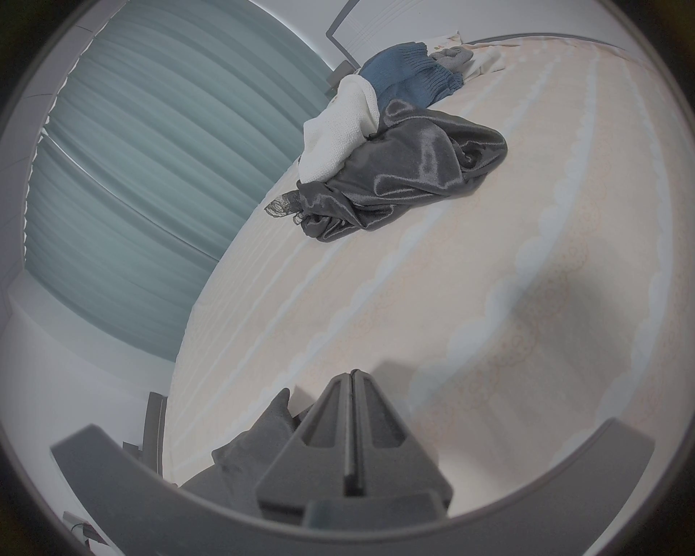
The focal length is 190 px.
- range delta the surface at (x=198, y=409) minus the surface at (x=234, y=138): -0.70 meters.
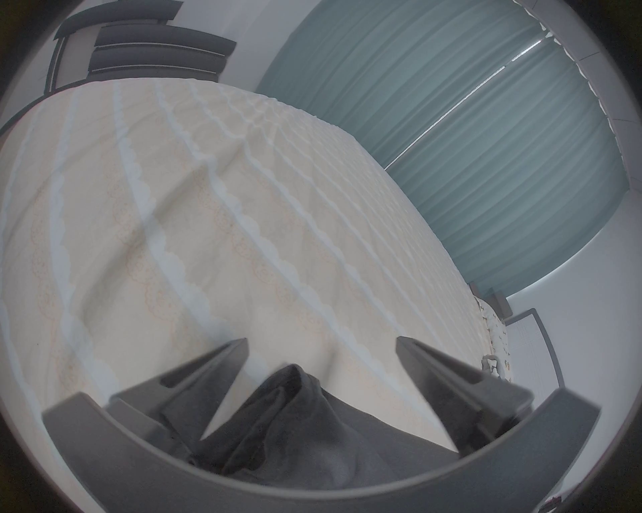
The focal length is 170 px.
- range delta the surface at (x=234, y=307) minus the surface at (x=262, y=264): -0.03 meters.
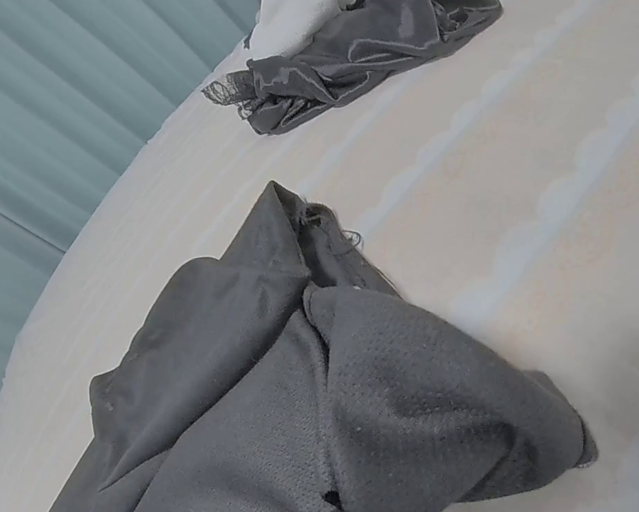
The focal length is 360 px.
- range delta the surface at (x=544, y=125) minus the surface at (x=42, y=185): -1.15 meters.
